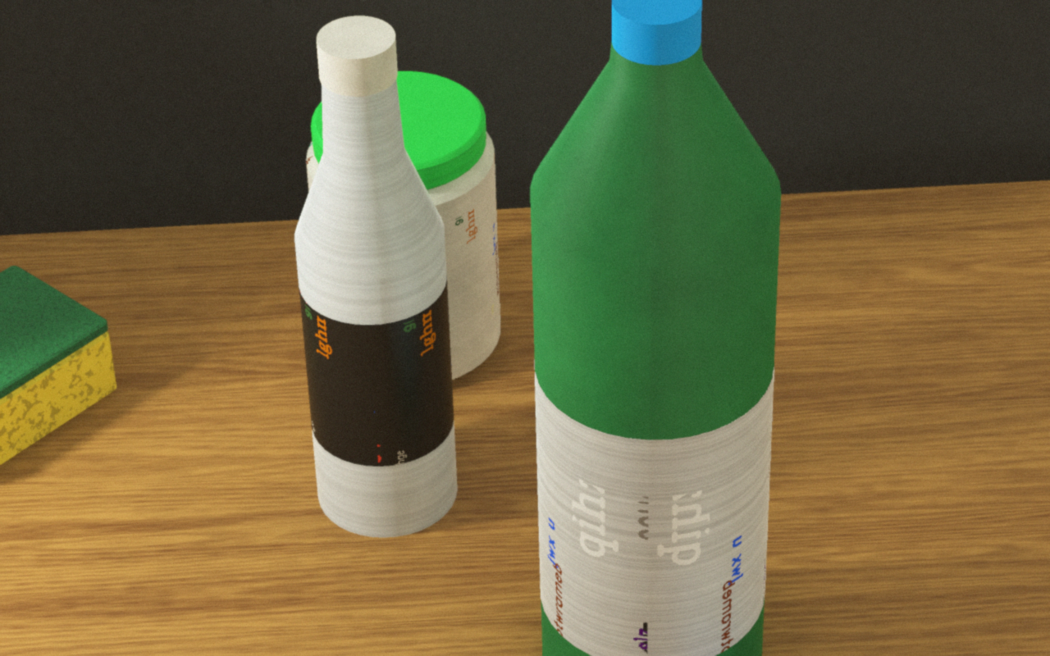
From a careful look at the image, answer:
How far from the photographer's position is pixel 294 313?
4.378 feet

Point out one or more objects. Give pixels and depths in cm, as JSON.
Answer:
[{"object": "bottle", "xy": [374, 302], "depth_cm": 113.5}]

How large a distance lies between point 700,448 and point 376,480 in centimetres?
20.7

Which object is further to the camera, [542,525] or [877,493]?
[877,493]

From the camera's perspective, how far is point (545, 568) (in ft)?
3.617

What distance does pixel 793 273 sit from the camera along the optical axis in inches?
53.14

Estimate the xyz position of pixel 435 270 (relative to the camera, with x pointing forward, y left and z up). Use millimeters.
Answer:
(1145, 35, 23)

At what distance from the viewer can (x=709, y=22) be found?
4.585 ft

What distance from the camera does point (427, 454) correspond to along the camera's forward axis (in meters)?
1.195

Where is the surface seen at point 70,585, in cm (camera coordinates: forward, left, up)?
(119.5, 18.9, -10.7)

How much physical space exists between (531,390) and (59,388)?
20.9cm

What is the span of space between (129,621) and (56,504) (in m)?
0.082

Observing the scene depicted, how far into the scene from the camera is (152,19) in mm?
1378

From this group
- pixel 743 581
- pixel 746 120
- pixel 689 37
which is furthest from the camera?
pixel 746 120

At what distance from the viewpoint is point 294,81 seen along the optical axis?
1.405m

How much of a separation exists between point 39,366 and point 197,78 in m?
0.213

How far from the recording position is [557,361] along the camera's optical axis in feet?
3.358

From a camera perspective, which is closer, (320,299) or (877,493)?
(320,299)
